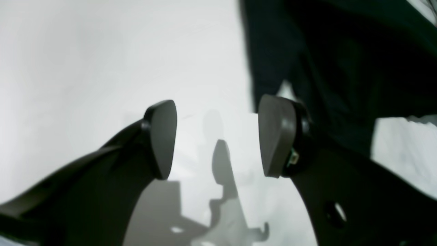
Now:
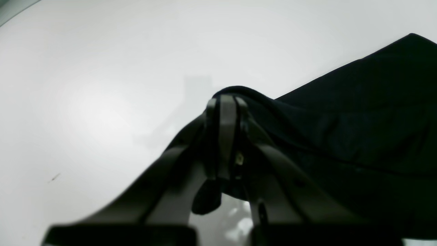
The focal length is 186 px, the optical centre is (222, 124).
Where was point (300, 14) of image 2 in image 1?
out of view
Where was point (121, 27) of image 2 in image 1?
out of view
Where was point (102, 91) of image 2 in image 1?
out of view
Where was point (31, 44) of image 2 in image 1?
out of view
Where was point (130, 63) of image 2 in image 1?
out of view
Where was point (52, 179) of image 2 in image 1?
out of view
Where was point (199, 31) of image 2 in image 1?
out of view
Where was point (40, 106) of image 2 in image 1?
out of view
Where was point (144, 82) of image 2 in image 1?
out of view
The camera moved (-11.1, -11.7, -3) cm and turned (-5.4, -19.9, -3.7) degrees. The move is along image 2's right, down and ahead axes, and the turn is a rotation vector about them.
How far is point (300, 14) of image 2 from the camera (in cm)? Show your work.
In image 1: out of view, so can't triangulate
Depth ≈ 28.2 cm
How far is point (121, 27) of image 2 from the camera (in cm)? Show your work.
In image 1: out of view, so can't triangulate
Depth ≈ 29.7 cm
